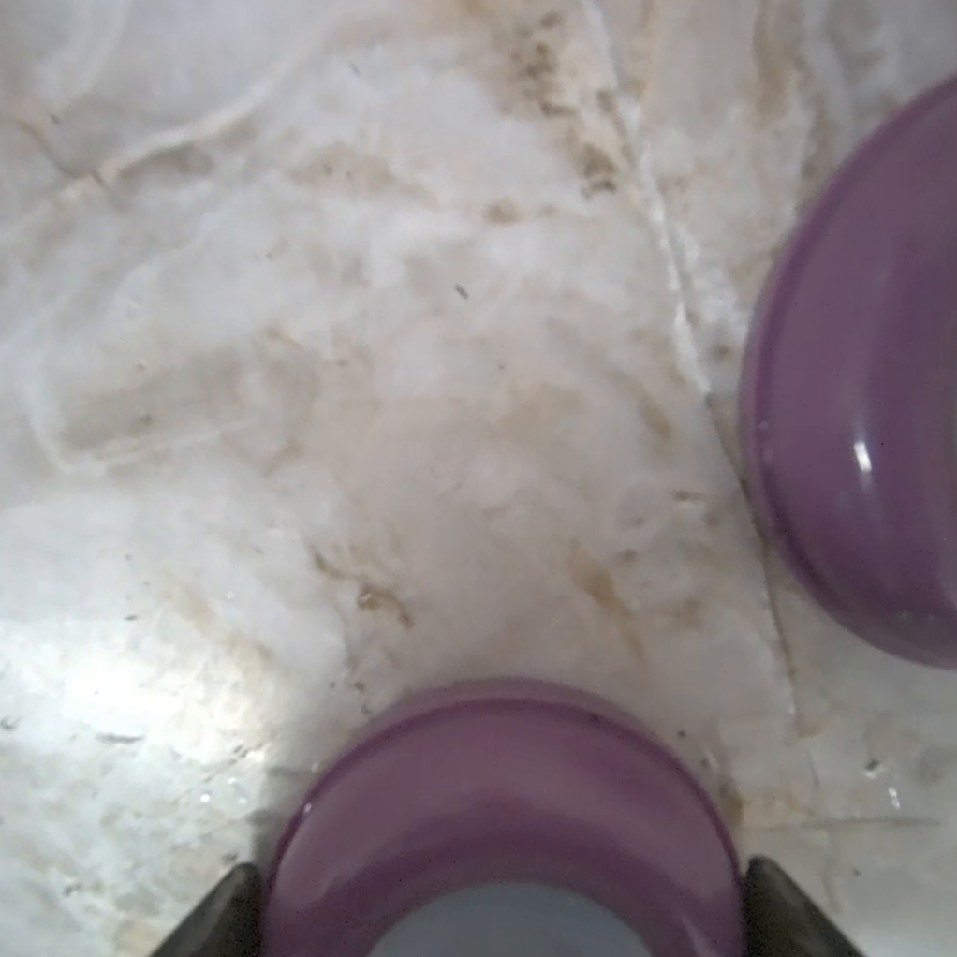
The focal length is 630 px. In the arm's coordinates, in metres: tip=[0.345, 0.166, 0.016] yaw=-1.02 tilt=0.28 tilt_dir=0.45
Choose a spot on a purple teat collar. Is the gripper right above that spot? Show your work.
Purple teat collar: pixel (498, 758)
Spot straight below the gripper: (511, 897)
Offset right in the image ≈ -0.002 m
Offset up in the image ≈ 0.028 m
Image right, in the arm's axes = (cos(yaw), sin(yaw)) = (cos(-1.02), sin(-1.02)) = (0.523, -0.852)
Image up, in the arm's axes = (-sin(yaw), cos(yaw)) = (0.852, 0.523)
Move = offset right * image right + offset up * image up = -0.002 * (0.523, -0.852) + 0.028 * (0.852, 0.523) = (0.023, 0.016) m
Target = tip + move = (0.345, 0.166) + (0.023, 0.016) = (0.368, 0.182) m
Distance to move = sqrt(0.023^2 + 0.016^2) = 0.028 m
Lined up (within 0.02 m)? 0.028 >= 0.02, so no
